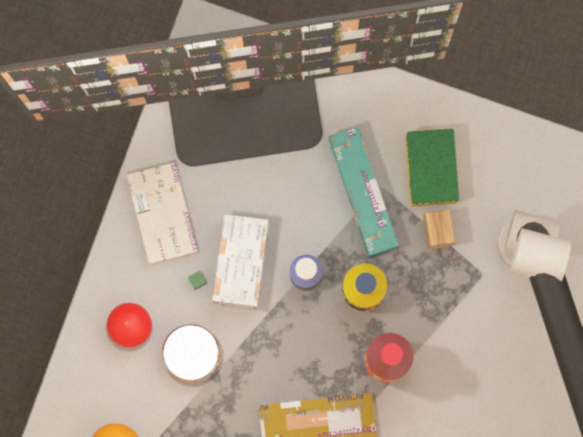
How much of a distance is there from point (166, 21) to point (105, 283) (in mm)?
848

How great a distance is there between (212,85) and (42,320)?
3.143 feet

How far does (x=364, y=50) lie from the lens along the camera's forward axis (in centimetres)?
272.6

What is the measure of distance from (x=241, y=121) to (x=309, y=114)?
10.1 cm

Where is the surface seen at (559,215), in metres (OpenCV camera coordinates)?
(0.398, -0.005, 2.979)

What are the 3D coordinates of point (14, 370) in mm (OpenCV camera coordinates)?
(-498, 273, 3611)

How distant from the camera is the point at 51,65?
99.00 inches

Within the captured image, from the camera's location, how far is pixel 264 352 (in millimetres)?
2956

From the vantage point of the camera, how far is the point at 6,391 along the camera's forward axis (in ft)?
11.83

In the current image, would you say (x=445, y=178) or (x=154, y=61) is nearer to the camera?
(x=154, y=61)

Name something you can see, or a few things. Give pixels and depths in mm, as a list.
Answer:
- box [162, 213]: 2958 mm
- bottle [388, 358]: 2778 mm

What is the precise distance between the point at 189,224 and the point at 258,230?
11.4 centimetres

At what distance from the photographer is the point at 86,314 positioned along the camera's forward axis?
9.732 ft

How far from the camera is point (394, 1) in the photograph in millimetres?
3685

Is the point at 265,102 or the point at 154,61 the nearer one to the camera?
the point at 154,61

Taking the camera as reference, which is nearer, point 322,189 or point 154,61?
point 154,61

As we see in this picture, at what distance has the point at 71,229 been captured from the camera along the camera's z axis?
3.64 meters

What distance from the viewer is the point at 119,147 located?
3.66 meters
